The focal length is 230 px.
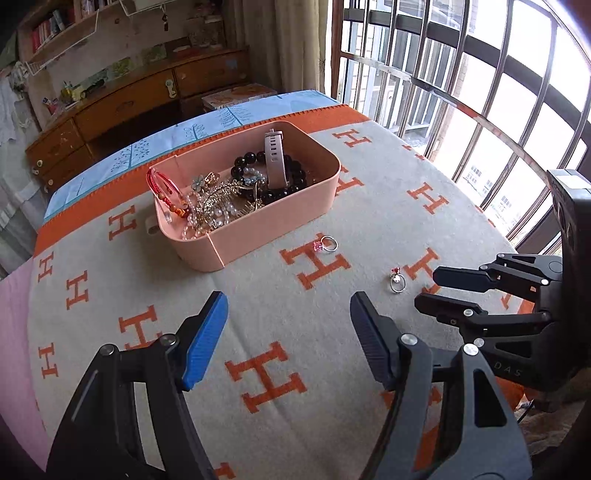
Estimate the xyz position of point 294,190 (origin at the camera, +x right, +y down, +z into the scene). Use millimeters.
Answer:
(5, -42, 231)

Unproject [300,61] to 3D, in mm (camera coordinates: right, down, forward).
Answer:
(33, -518, 552)

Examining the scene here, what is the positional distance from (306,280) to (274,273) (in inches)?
1.09

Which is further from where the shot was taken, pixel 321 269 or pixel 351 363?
pixel 321 269

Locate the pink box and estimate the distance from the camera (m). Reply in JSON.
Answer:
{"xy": [258, 225], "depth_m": 0.184}

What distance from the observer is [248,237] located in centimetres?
18.7

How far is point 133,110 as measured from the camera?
2.313 feet

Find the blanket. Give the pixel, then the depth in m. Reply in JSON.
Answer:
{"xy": [258, 314], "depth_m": 0.171}

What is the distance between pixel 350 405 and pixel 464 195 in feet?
1.00

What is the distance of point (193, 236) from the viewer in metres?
0.21

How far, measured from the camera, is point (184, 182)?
0.826 feet

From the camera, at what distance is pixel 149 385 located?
0.158 feet

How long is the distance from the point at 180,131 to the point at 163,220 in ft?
0.89

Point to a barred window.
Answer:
(480, 92)

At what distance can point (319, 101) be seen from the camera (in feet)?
1.38

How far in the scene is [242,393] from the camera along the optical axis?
0.435ft

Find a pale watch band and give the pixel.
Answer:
(275,159)

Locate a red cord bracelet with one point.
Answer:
[168, 185]

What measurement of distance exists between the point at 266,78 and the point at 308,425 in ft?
3.50

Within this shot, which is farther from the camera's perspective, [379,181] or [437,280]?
[379,181]

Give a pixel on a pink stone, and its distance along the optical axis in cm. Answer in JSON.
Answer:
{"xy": [325, 244], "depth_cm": 21.0}

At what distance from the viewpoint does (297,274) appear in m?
0.19

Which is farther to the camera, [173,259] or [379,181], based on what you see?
[379,181]
